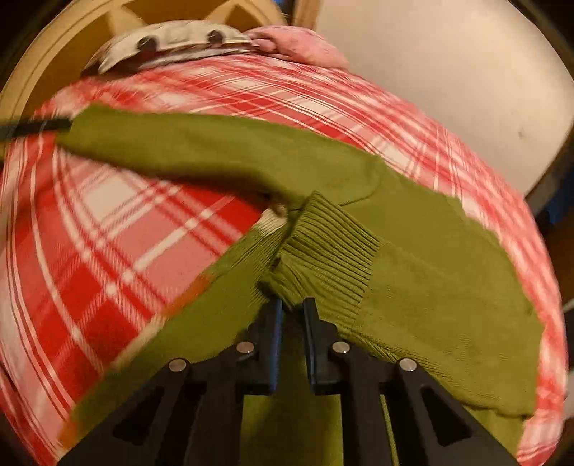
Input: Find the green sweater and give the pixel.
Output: (448, 286)
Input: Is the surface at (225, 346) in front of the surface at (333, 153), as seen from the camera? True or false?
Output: True
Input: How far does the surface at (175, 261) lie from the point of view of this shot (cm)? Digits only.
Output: 12.0
